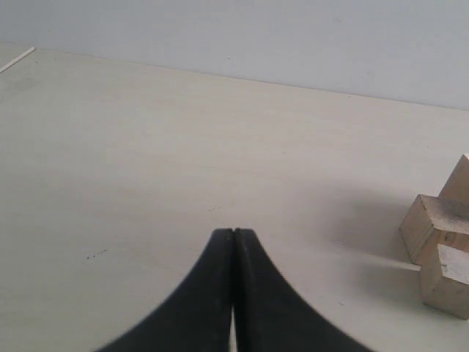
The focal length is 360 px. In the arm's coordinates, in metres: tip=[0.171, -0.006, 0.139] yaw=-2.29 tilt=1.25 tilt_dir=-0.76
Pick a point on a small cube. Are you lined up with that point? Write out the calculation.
Small cube: pixel (445, 271)
Spot straight below the gripper: below the picture
Error right in the picture ≈ 0.189 m
Error up in the picture ≈ 0.102 m
Picture right, in the arm's axes = (cos(yaw), sin(yaw)) = (cos(-2.29), sin(-2.29)) = (-0.659, -0.752)
Picture up, in the arm's axes = (-sin(yaw), cos(yaw)) = (0.752, -0.659)
Move = error right * picture right + error up * picture up = 0.189 * (-0.659, -0.752) + 0.102 * (0.752, -0.659) = (-0.048, -0.209) m
New position = tip + move = (0.171, -0.006) + (-0.048, -0.209) = (0.123, -0.215) m
Length of the move = sqrt((-0.048)^2 + (-0.209)^2) = 0.214 m
Lined up (within 0.02 m)? 0.214 >= 0.02, so no
